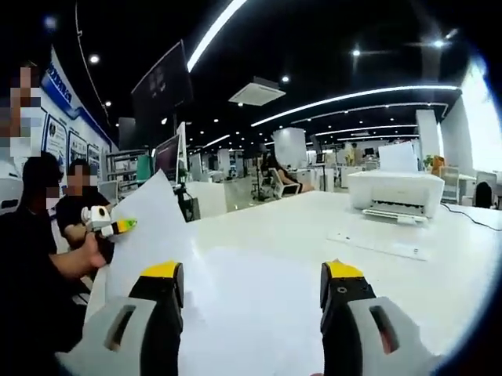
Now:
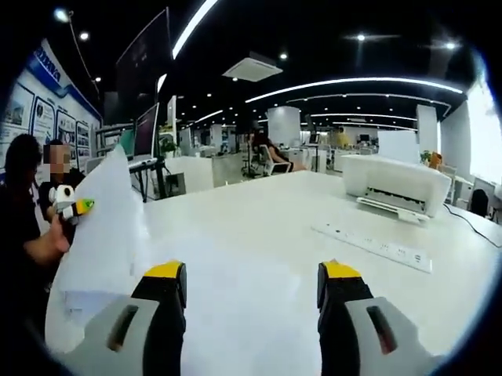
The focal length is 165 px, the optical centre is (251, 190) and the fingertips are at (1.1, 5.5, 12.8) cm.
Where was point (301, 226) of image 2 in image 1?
[313, 238]
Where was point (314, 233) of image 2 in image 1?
[325, 241]
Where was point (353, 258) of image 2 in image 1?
[361, 256]
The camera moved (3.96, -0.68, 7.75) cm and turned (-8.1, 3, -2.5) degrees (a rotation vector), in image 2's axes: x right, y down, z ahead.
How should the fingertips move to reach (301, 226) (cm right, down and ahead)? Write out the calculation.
Same point in image 1: (313, 238)
Lens distortion: too large to triangulate
Estimated depth ≈ 35.4 cm
Right of the camera ≈ 11.3 cm
Down from the camera ≈ 8.3 cm
From the fingertips = (right, down, depth) − fingertips = (11.3, 8.3, 35.4) − (1.1, 5.5, 12.8) = (10.2, 2.8, 22.6) cm
If I closed now, would that point be between the fingertips? no
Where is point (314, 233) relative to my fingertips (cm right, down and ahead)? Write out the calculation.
Same point in image 1: (325, 241)
Lens distortion: too large to triangulate
Estimated depth ≈ 32.2 cm
Right of the camera ≈ 13.2 cm
Down from the camera ≈ 9.1 cm
From the fingertips = (right, down, depth) − fingertips = (13.2, 9.1, 32.2) − (1.1, 5.5, 12.8) = (12.1, 3.6, 19.4) cm
If I closed now, would that point be between the fingertips? no
